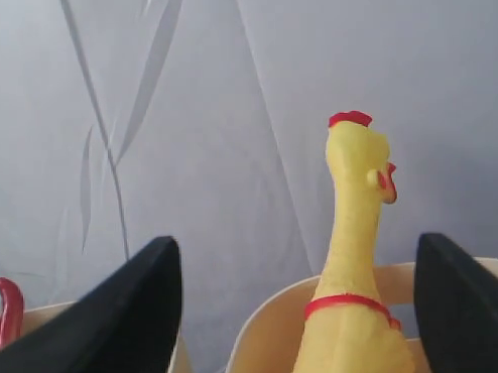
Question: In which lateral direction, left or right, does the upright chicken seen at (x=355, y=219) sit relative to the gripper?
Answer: Right

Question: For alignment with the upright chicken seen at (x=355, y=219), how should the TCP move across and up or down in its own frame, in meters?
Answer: 0.036 m to the right, then 0.076 m down

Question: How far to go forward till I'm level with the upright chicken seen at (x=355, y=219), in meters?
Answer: 0.156 m

